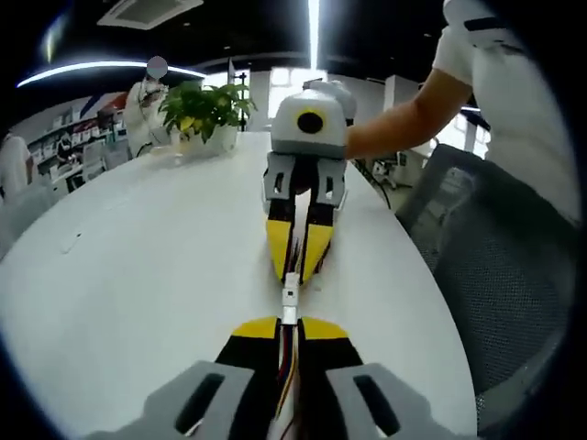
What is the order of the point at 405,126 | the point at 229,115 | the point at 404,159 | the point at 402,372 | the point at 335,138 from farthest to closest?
1. the point at 404,159
2. the point at 229,115
3. the point at 405,126
4. the point at 335,138
5. the point at 402,372

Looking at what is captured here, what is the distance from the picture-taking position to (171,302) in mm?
147

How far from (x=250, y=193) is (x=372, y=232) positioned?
0.23 meters

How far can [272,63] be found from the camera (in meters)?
3.93

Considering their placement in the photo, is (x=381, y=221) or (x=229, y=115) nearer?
(x=381, y=221)

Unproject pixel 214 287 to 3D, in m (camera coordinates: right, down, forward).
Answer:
(-0.073, 0.056, 0.170)

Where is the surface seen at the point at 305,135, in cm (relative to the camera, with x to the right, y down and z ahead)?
(1.4, -8.8, 16.7)

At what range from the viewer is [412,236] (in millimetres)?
293

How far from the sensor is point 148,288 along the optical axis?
0.15 metres

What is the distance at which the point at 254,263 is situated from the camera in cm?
20.4

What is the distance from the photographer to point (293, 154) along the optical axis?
192 mm

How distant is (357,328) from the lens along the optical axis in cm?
14.1

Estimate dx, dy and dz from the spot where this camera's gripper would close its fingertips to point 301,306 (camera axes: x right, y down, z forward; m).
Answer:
(0.012, 0.018, 0.036)

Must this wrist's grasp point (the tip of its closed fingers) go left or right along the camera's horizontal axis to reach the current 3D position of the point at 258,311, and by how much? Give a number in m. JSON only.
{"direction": "left", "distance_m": 0.025}

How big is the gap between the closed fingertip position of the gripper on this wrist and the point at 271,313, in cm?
3.8

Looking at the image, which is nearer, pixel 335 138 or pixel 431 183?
pixel 335 138

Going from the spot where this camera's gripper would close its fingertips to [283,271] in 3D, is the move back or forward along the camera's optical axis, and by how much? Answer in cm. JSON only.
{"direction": "forward", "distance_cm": 2.3}

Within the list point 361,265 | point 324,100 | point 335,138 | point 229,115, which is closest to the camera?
point 324,100

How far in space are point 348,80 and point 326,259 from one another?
5.88 m

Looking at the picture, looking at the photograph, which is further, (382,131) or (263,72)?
(263,72)

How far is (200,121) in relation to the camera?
525 millimetres

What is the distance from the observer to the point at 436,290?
6.77 inches

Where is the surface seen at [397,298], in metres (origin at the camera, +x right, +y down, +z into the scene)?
(0.110, 0.071, 0.167)

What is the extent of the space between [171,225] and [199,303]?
160 millimetres

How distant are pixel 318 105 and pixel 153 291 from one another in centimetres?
23.6

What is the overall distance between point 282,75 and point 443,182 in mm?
5833

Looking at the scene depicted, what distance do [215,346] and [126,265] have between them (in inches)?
6.46
